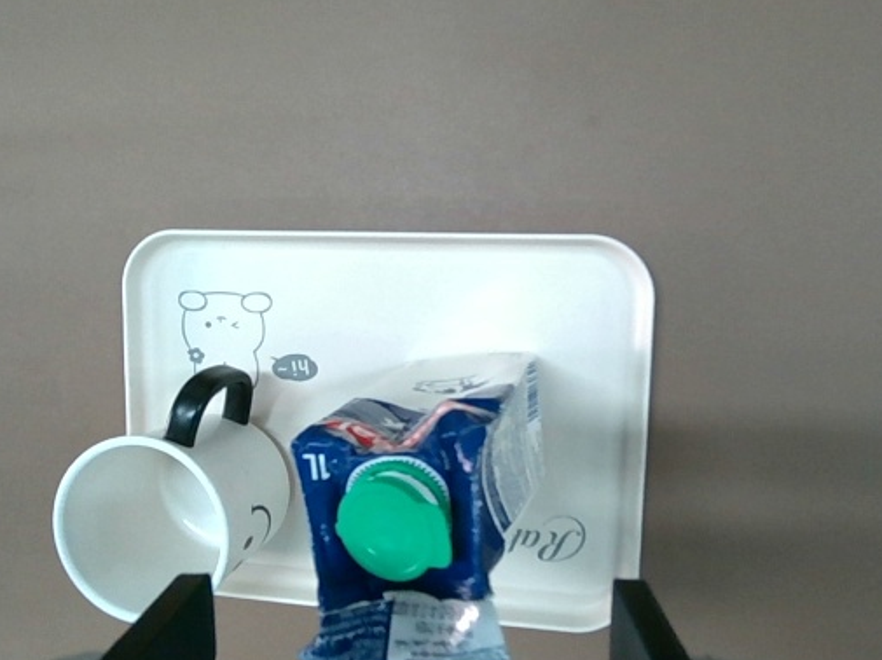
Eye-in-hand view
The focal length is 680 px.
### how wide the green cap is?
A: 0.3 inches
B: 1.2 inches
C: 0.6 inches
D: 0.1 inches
B

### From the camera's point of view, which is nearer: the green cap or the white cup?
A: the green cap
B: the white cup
A

